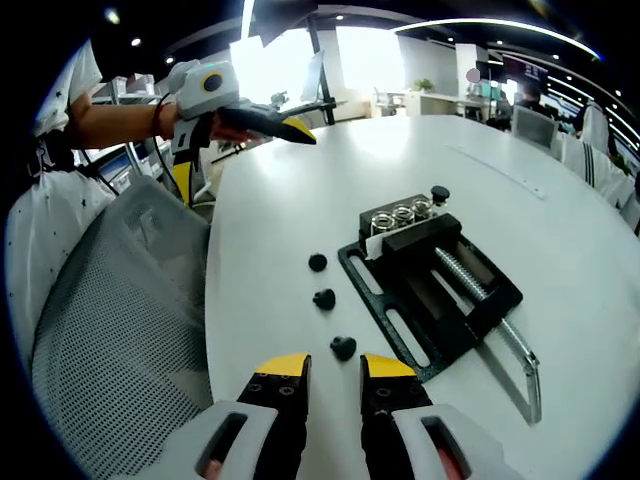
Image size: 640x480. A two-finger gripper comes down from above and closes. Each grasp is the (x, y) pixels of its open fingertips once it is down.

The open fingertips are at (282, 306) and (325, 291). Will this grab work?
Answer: No

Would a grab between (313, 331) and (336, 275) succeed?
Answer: Yes

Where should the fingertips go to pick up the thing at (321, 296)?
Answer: [[303, 309], [348, 295]]

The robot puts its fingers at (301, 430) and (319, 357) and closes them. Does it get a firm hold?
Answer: No

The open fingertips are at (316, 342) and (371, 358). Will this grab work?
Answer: Yes

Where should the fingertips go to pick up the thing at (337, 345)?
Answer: [[318, 356], [370, 341]]

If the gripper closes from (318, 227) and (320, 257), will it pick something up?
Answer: No

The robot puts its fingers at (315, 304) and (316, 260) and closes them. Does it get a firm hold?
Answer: No

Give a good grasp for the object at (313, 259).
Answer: [[299, 270], [336, 259]]

